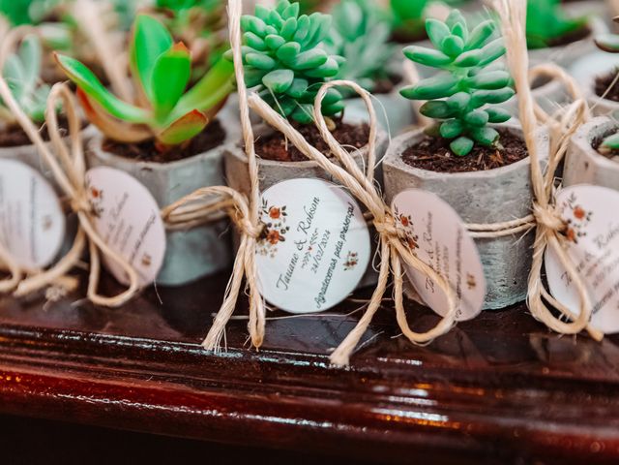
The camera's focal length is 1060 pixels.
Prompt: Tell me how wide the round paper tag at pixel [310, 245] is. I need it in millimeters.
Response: 43 millimeters.

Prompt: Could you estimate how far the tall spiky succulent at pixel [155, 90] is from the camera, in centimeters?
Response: 35.8 centimeters.

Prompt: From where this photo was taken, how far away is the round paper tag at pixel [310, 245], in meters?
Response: 0.340 meters.

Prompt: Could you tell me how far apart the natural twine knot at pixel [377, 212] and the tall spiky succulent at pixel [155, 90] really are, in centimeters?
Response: 8.8 centimeters.

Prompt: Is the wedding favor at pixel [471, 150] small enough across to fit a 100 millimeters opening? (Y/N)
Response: Y.

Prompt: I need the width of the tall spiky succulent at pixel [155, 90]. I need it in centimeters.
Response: 5.5 centimeters.

